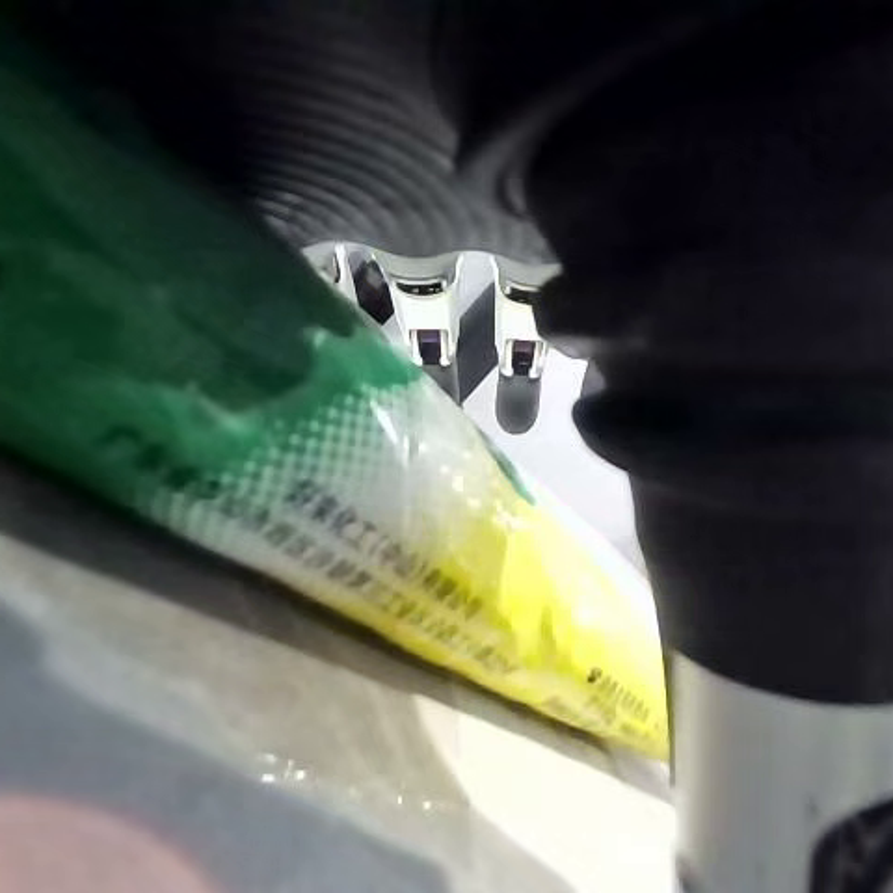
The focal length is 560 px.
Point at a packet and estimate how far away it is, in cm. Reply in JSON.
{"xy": [443, 542], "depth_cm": 8.8}
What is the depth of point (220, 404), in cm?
6.7
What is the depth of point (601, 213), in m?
0.06
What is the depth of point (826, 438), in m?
0.05
